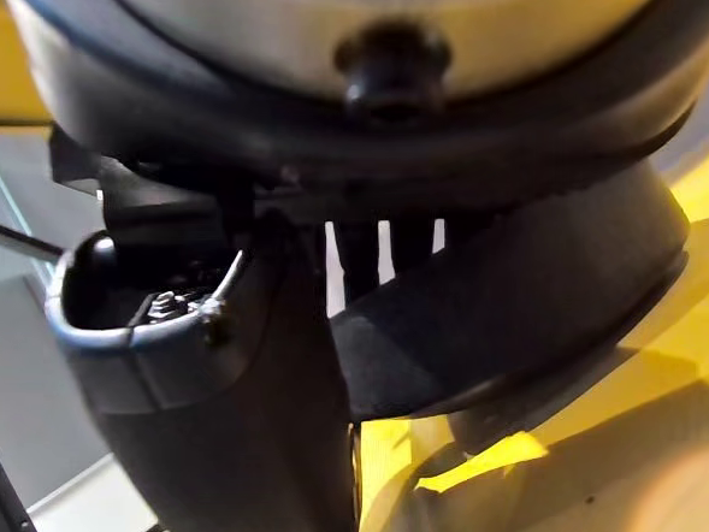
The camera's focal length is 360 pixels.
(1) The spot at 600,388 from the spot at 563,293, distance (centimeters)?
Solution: Approximately 4.4 centimeters.
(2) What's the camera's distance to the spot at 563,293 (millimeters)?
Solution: Approximately 89 millimeters.
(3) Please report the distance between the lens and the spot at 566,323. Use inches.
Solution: About 3.6 inches from the camera.
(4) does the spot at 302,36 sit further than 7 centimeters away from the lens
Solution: No
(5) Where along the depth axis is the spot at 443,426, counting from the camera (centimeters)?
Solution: Depth: 13.9 centimeters.
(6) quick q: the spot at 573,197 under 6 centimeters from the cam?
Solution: No
